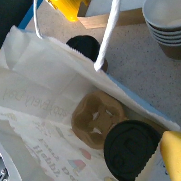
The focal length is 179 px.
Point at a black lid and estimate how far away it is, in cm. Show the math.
Location: (129, 150)
Opposite edges: (110, 172), (145, 122)
Size in pixels = sqrt((145 - 110)**2 + (172 - 122)**2) = 61 px
Actual size ~ 8.4 cm
Distance = focal length * actual size / size in pixels = 179 * 8.4 / 61 = 24.6 cm
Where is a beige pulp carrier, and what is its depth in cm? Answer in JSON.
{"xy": [98, 119], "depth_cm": 38.1}
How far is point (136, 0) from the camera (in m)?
0.450
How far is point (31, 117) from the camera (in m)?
0.274
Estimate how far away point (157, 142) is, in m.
0.232
